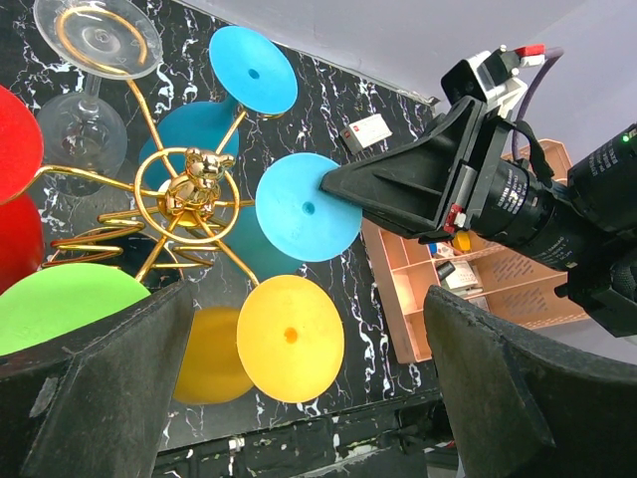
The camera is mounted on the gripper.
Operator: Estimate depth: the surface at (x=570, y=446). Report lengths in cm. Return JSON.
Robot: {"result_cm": 6.4}
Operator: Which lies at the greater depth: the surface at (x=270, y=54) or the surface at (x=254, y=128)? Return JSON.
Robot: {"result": "surface at (x=254, y=128)"}
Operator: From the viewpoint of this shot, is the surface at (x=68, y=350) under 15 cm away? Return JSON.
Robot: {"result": true}
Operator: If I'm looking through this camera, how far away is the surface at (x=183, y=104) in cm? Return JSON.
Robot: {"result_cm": 61.0}
